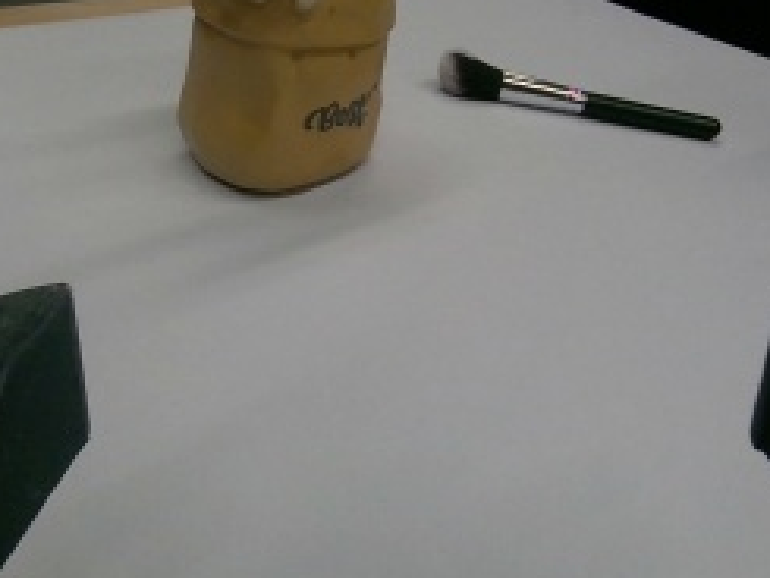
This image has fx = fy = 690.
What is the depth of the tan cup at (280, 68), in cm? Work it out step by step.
Real span ≈ 7.2 cm
Edges: (191, 57), (378, 82)
Span in the image = √((378 - 191)² + (82 - 57)²) = 189 px
Distance from the camera = focal length × real span / span in the image = 690 × 7.2 / 189 = 26.3 cm
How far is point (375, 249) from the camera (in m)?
0.251
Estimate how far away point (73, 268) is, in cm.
22.4
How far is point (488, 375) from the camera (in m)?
0.206
